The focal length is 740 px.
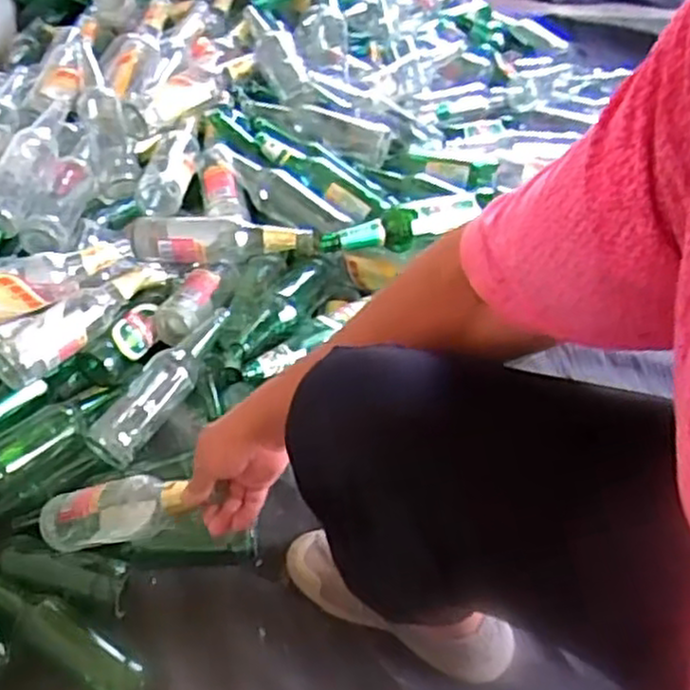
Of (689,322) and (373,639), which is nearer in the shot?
(689,322)

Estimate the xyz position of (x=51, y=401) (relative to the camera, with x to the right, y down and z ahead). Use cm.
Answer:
(-42.2, 8.1, 101.2)

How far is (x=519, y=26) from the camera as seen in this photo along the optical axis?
167.2 centimetres

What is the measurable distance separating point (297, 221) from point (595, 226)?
2.656 ft

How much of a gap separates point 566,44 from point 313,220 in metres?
0.869

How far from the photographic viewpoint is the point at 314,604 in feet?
2.860

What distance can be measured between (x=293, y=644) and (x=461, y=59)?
3.682 feet

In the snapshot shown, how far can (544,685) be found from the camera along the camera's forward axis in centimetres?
80.8

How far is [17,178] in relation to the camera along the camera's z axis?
39.48 inches

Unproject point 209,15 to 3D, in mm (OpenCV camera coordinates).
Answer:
(-254, -608, 1369)

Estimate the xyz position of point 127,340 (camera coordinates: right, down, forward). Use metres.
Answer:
(-0.306, -0.006, 1.006)

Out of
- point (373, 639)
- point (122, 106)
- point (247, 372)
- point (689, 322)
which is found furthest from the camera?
point (122, 106)

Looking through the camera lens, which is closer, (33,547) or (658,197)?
(658,197)

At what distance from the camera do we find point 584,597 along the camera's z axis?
484mm

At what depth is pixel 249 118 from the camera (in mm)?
1247

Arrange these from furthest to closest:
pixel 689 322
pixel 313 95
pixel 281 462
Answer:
pixel 313 95 > pixel 281 462 > pixel 689 322

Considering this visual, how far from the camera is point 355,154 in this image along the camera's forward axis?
1.267m

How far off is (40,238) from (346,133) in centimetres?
54.5

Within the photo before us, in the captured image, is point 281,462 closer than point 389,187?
Yes

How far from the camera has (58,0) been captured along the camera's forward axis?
149.2cm

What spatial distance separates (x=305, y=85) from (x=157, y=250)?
0.408 meters

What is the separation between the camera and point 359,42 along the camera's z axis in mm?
1528

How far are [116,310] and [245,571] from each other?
0.403 m
